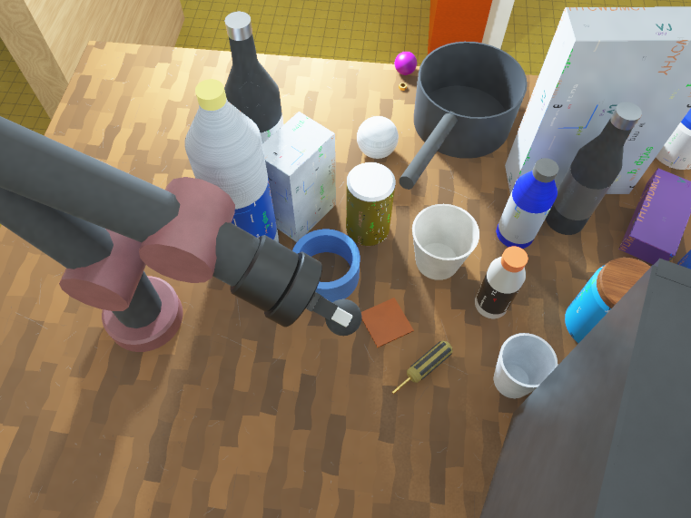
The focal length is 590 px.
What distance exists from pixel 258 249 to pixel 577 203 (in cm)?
47.2

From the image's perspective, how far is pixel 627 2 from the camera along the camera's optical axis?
98.20 inches

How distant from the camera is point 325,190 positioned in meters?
0.856

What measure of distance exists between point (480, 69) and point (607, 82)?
1.016 feet

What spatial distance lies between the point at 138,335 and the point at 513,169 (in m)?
0.602

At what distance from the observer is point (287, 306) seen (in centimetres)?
62.5

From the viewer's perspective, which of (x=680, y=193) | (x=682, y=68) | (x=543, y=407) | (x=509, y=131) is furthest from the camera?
(x=509, y=131)

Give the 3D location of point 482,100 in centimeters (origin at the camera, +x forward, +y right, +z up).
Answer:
(102.6, 23.9, 27.7)

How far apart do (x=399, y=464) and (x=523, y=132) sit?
50.0 centimetres

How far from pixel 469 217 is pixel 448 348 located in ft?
0.601

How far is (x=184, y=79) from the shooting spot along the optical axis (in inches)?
41.49

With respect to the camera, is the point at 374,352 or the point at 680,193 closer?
the point at 374,352

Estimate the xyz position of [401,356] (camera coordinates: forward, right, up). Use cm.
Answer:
(79.3, 7.6, -13.3)

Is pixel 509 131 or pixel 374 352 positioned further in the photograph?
pixel 509 131

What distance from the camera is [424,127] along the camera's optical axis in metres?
0.957

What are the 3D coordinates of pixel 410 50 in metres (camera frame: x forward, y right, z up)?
(2.341, 0.260, 0.831)

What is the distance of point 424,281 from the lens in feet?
2.793

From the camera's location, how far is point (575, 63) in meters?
0.701

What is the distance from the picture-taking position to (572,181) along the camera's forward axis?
31.82 inches

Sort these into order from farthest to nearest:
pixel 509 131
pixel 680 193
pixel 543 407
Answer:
pixel 509 131
pixel 680 193
pixel 543 407

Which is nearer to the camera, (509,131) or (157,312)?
(157,312)

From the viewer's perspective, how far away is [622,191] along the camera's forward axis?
926mm

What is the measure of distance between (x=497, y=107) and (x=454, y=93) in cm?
7.8
